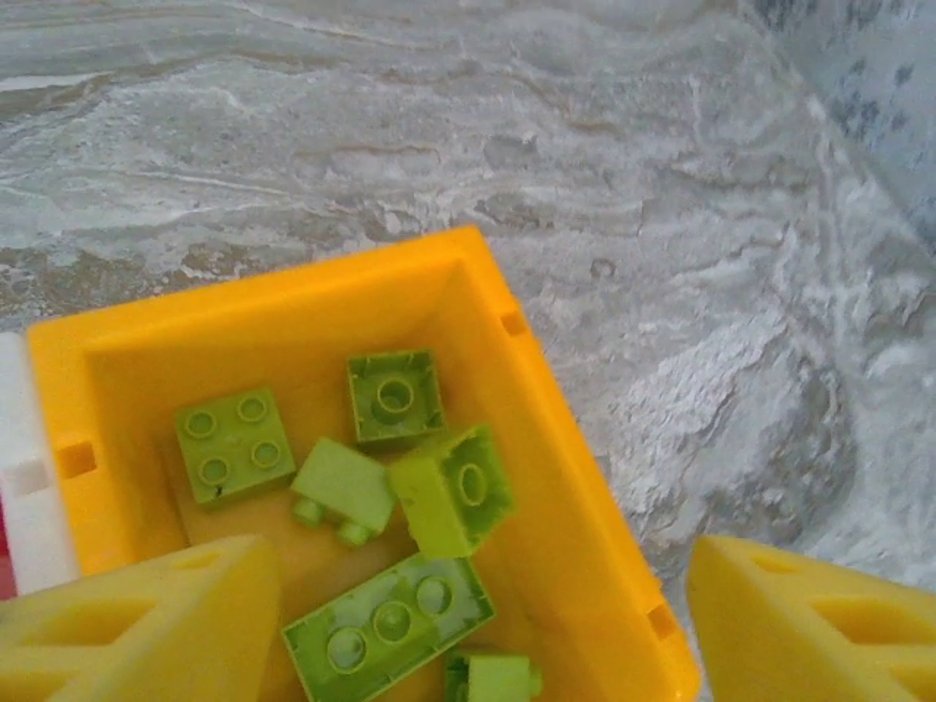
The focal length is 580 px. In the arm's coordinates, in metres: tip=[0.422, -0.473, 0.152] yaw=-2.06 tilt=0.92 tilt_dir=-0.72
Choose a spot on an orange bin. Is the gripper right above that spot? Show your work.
Orange bin: pixel (565, 470)
Going straight down, the gripper lands at: (383, 593)
Error right in the picture ≈ 0.038 m
Error up in the picture ≈ 0.031 m
Picture right, in the arm's axes = (cos(yaw), sin(yaw)) = (cos(-2.06), sin(-2.06)) = (-0.470, -0.883)
Picture up, in the arm's axes = (-sin(yaw), cos(yaw)) = (0.883, -0.470)
Move = error right × picture right + error up × picture up = 0.038 × (-0.470, -0.883) + 0.031 × (0.883, -0.470) = (0.010, -0.048) m
New position = tip + move = (0.422, -0.473) + (0.010, -0.048) = (0.432, -0.521) m
Distance to move = √(0.010² + (-0.048)²) = 0.049 m
Lined up (within 0.02 m)? 0.049 ≥ 0.02, so no
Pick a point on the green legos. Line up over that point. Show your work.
Green legos: pixel (388, 622)
Going straight down, the gripper lands at: (383, 593)
Error right in the picture ≈ 0.002 m
Error up in the picture ≈ -0.009 m
Picture right, in the arm's axes = (cos(yaw), sin(yaw)) = (cos(-2.06), sin(-2.06)) = (-0.470, -0.883)
Picture up, in the arm's axes = (-sin(yaw), cos(yaw)) = (0.883, -0.470)
Move = error right × picture right + error up × picture up = 0.002 × (-0.470, -0.883) + (-0.009) × (0.883, -0.470) = (-0.009, 0.002) m
New position = tip + move = (0.422, -0.473) + (-0.009, 0.002) = (0.413, -0.471) m
Distance to move = √((-0.009)² + 0.002²) = 0.009 m
Lined up before moving (within 0.02 m)? 0.009 < 0.02, so yes
